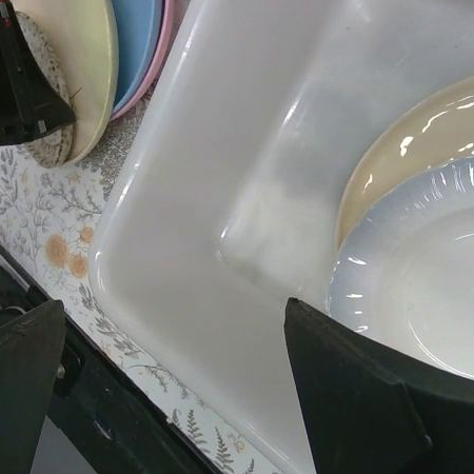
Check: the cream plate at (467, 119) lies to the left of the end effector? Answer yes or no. No
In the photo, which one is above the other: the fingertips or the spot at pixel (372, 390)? The fingertips
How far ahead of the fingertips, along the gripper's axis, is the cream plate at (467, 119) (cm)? 15.1
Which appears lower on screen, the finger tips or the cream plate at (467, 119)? The finger tips
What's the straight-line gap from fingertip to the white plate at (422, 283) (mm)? 209
